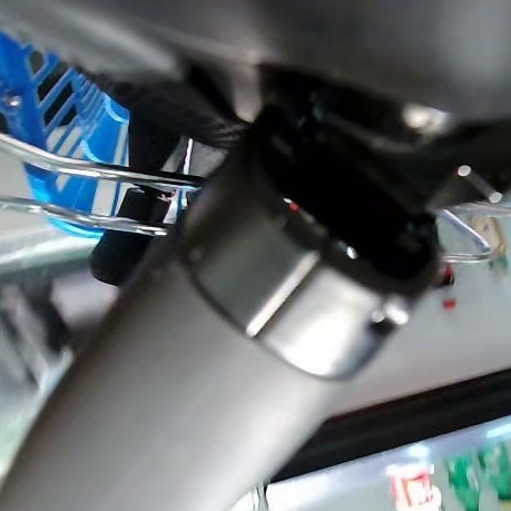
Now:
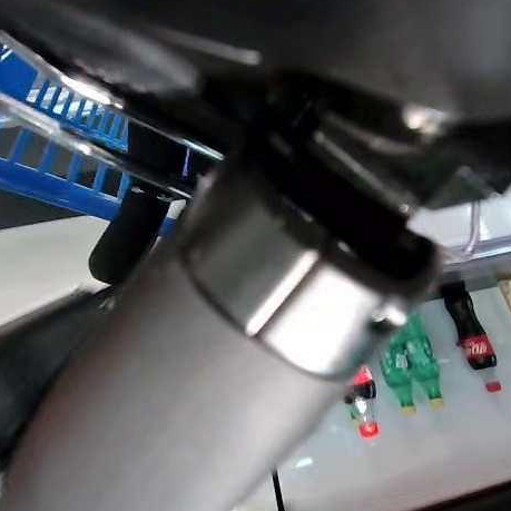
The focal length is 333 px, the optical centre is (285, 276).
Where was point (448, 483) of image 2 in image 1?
[401, 386]
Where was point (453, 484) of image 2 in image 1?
[406, 387]
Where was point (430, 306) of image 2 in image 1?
hidden
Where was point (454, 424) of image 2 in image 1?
[411, 337]
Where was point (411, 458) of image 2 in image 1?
[370, 365]
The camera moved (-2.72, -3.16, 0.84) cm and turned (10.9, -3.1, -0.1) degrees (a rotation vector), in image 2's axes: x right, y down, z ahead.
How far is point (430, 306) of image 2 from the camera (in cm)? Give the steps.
Match in image 1: hidden, so can't triangulate
Depth ≈ 81.6 cm
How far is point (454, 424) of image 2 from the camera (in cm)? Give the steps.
Match in image 1: (411, 337)
Lens distortion: small
With the camera's turn undone = (411, 337) rotated by (-10.9, 3.1, 0.1) degrees = (440, 408)
Shift in y = 408 - 424 = -16 px
Pixels from centre = 408 - 276 = 132 px
Depth = (focal length · move down - pixels from centre · move ahead) / shift = (333 · (-3.16) - 132 · 0.84) / (-16) = (-1052.28 - 110.88) / (-16) = -1163.16 / (-16) = 72.7 cm
